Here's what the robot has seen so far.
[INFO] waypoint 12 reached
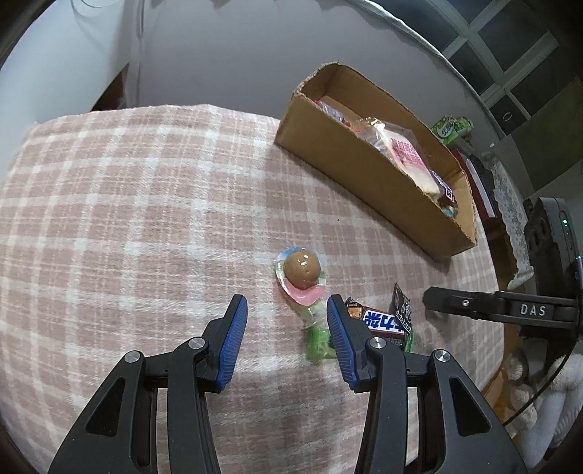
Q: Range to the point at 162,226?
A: The point at 162,226 is at a depth of 144 millimeters.
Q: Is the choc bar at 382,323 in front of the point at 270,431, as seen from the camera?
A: nope
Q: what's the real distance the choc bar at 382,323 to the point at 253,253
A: Measured point to point, the choc bar at 382,323 and the point at 253,253 are 116 millimeters apart.
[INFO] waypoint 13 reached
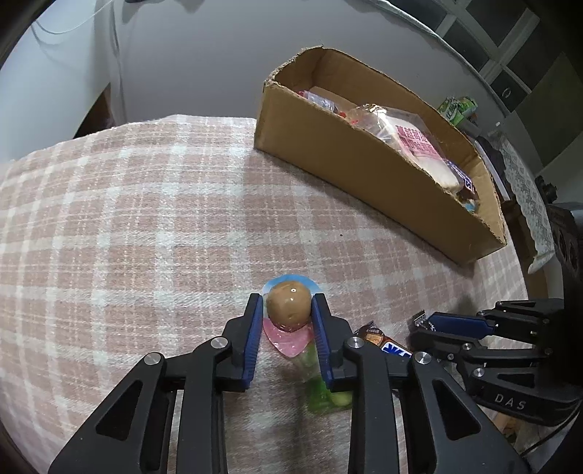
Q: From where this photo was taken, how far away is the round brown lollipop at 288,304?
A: The round brown lollipop at 288,304 lies at roughly 115 millimeters from the camera.
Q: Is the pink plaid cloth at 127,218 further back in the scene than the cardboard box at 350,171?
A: nope
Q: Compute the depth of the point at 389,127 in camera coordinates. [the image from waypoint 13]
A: The estimated depth of the point at 389,127 from the camera is 174 millimeters.
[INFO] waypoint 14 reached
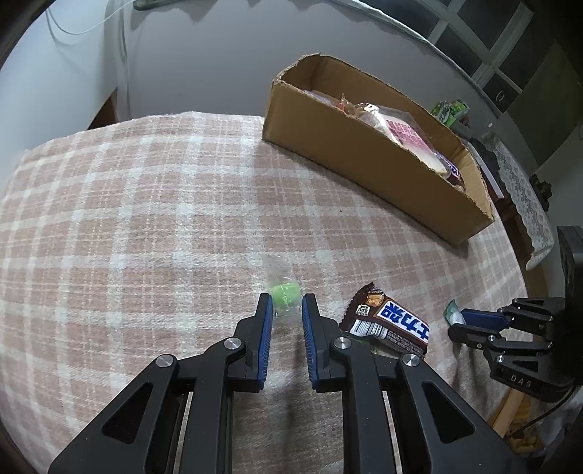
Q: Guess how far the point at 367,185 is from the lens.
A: The camera sees the point at 367,185 at a depth of 196 millimeters.
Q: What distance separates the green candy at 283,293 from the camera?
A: From where the picture was taken, the green candy at 283,293 is about 126 millimeters away.
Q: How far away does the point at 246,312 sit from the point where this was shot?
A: The distance between the lens and the point at 246,312 is 128 millimeters.
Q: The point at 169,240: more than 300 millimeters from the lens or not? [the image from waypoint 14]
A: nope
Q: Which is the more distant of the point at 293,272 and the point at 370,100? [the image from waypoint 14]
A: Between the point at 293,272 and the point at 370,100, the object deeper in the scene is the point at 370,100.
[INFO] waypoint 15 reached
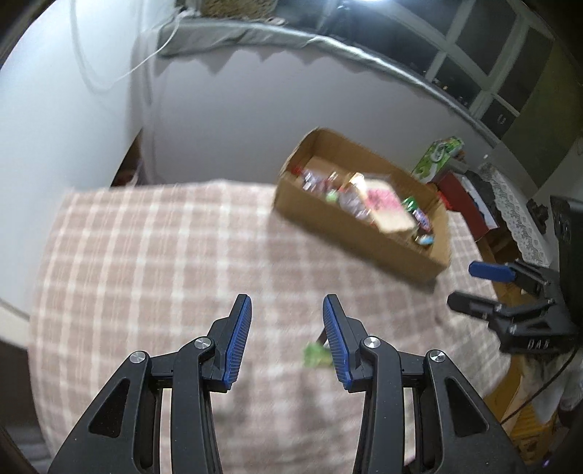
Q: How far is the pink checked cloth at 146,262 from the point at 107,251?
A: The pink checked cloth at 146,262 and the point at 107,251 are 59 millimeters apart.
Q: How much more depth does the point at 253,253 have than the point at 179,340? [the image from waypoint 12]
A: Along the optical axis, the point at 253,253 is offset behind the point at 179,340 by 40 millimeters.
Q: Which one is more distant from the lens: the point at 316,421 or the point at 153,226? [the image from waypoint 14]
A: Between the point at 316,421 and the point at 153,226, the more distant from the lens is the point at 153,226.
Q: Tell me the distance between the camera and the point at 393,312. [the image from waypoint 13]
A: From the look of it, the point at 393,312 is 150 millimeters from the camera.
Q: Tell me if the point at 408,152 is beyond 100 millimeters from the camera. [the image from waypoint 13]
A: yep
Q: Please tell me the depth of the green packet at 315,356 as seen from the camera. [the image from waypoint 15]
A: The green packet at 315,356 has a depth from the camera of 207 millimeters.
